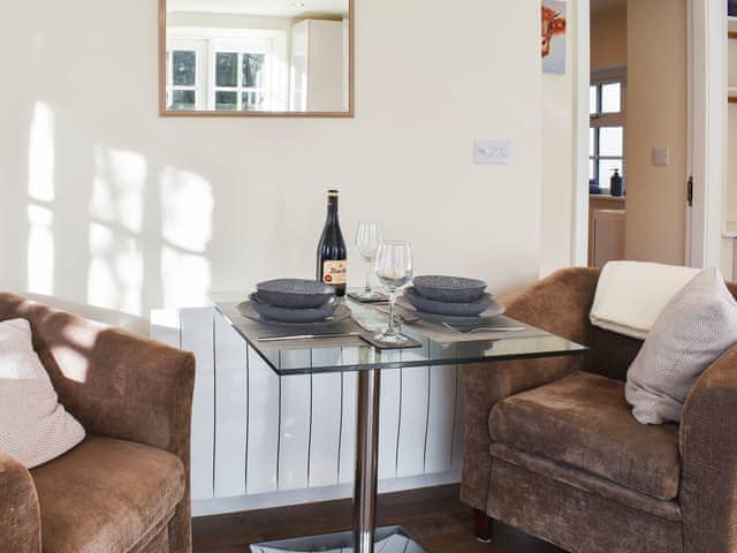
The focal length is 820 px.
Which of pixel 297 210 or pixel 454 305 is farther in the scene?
pixel 297 210

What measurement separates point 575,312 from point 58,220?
1.66 metres

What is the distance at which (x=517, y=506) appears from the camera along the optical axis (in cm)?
233

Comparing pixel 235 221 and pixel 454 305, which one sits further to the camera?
pixel 235 221

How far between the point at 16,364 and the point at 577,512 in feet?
4.77

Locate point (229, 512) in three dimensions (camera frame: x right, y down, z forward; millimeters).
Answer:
(-451, 766, 2682)

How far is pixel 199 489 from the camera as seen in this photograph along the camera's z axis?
255cm

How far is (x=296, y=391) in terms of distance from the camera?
2646 millimetres

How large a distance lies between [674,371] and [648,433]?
178 millimetres

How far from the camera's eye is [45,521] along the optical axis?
1554mm

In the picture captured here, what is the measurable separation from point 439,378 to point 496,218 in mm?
597

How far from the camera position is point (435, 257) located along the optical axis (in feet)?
9.31

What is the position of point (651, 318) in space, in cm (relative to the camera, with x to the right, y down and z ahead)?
(88, 13, 255)

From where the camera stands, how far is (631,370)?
231 centimetres

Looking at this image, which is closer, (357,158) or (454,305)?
(454,305)

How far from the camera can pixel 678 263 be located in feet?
14.2

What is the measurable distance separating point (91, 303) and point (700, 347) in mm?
1726

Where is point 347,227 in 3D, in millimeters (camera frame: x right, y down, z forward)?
(-70, -161, 2713)

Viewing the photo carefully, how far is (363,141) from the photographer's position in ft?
8.88

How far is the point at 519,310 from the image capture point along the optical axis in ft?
8.46

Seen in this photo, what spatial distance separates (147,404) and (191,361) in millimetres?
146
